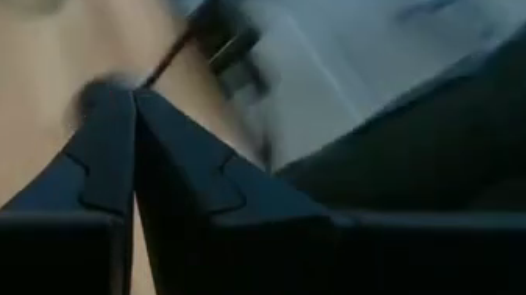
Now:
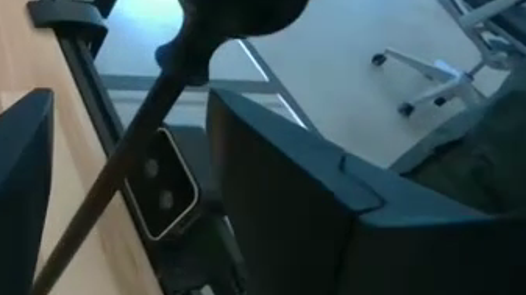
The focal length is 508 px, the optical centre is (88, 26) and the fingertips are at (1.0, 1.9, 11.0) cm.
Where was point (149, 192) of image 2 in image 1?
[214, 43]
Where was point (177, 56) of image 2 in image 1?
out of view
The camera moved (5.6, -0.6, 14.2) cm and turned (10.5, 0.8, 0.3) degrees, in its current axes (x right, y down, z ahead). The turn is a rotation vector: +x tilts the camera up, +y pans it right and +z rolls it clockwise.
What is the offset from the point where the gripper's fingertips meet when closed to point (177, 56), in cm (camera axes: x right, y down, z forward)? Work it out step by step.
In image 1: out of view, so can't triangulate
Depth ~ 9.3 cm
Right of the camera = (x - centre x) * depth / focal length = (177 - 88) * 9.3 / 508 = 1.6 cm
Down from the camera = (y - centre y) * depth / focal length = (56 - 26) * 9.3 / 508 = 0.5 cm
Offset = (right, down, depth) - fingertips = (1.6, 0.5, 9.3) - (1.0, 1.9, 11.0) = (0.6, -1.4, -1.7) cm
Between the fingers? no
